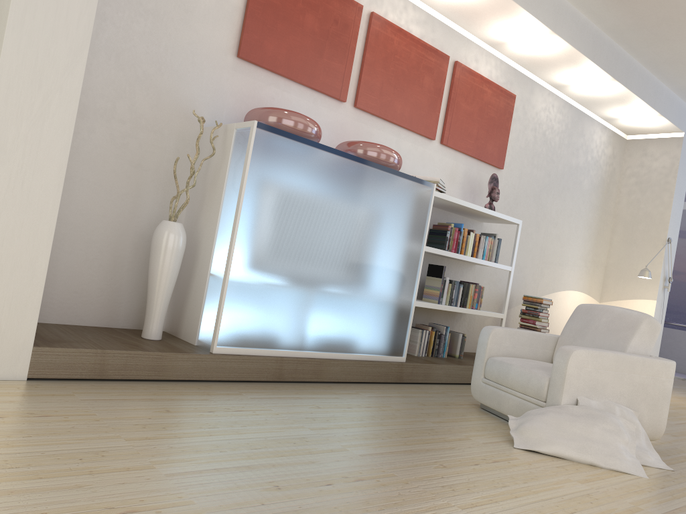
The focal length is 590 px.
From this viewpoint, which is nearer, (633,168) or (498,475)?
(498,475)

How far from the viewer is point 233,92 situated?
4.15 metres

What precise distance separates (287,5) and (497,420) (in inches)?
127

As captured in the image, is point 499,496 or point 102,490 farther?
point 499,496

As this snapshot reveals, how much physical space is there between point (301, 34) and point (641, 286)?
558cm

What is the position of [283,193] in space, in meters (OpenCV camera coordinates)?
(-0.37, -0.40, 3.68)

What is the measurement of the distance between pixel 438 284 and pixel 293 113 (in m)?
2.16

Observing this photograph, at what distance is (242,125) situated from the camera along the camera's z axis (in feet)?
11.8

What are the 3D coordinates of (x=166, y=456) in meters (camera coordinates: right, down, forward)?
(-0.64, 0.72, 2.16)

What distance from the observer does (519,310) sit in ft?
22.1

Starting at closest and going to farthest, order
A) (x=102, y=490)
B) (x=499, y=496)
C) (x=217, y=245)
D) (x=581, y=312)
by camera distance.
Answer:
(x=102, y=490)
(x=499, y=496)
(x=217, y=245)
(x=581, y=312)

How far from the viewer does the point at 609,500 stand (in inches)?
101

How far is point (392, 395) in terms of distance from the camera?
4011 millimetres

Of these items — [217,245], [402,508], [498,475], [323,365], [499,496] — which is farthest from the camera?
[323,365]

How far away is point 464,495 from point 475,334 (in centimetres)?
406

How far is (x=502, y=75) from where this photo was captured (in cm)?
610

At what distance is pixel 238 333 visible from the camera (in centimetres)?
357

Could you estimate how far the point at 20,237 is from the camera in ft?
8.97

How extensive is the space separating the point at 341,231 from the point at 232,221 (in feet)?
2.66

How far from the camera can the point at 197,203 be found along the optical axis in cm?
389

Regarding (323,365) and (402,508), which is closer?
(402,508)

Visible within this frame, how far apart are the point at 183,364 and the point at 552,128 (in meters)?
5.22

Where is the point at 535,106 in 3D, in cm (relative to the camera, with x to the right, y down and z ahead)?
(212, -166, 654)
